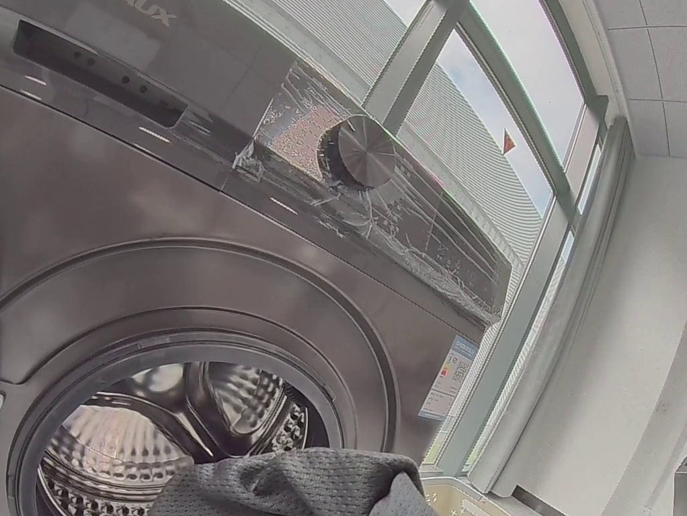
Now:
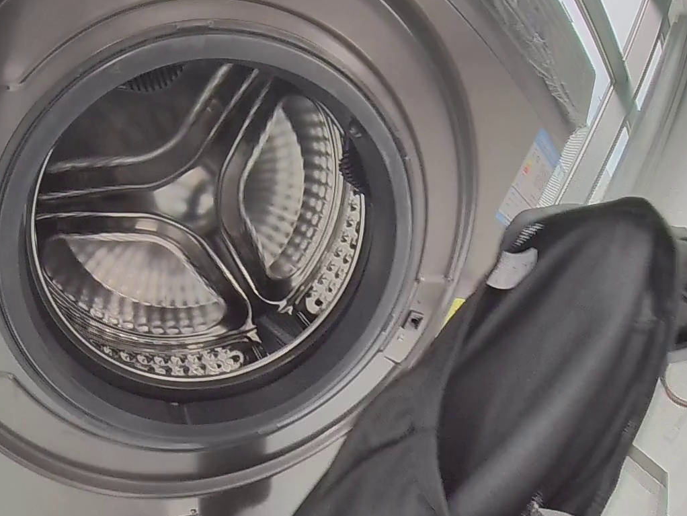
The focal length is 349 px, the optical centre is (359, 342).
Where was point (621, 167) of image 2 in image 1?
[568, 269]
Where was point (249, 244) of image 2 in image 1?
[215, 409]
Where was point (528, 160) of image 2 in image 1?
[445, 365]
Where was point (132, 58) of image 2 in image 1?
[111, 369]
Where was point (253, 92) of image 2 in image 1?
hidden
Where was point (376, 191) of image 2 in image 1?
[312, 418]
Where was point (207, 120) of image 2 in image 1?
hidden
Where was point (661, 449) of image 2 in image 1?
out of view
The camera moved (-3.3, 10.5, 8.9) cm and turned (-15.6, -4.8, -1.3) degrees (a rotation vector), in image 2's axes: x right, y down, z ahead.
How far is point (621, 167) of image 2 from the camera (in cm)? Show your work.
Match in image 1: (568, 269)
Lens distortion: too large to triangulate
Depth by eye ~ 170.2 cm
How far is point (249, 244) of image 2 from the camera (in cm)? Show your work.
Match in image 1: (215, 409)
Lens distortion: too large to triangulate
Depth by eye ~ 51.9 cm
